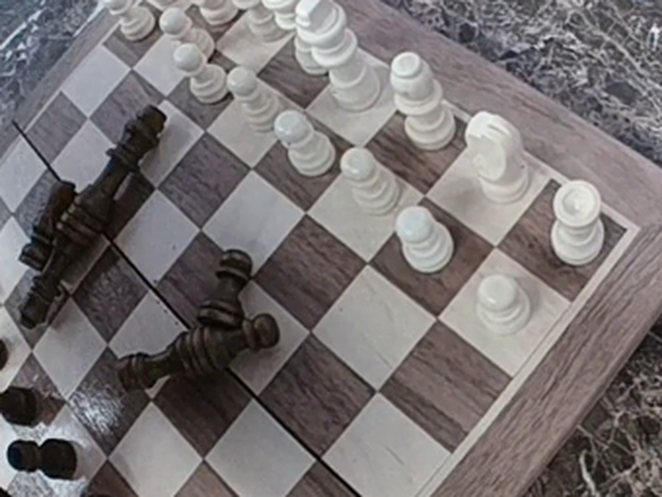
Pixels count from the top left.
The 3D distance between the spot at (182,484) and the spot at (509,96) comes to 178 millimeters.
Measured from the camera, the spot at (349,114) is 244 millimeters away.
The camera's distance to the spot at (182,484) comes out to 220 millimeters.
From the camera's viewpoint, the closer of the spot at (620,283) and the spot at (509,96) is the spot at (620,283).
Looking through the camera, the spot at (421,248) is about 205 millimeters away.
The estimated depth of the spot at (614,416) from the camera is 203 millimeters.
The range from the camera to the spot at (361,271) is 222 millimeters.
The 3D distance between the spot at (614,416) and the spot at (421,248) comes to 86 millimeters.
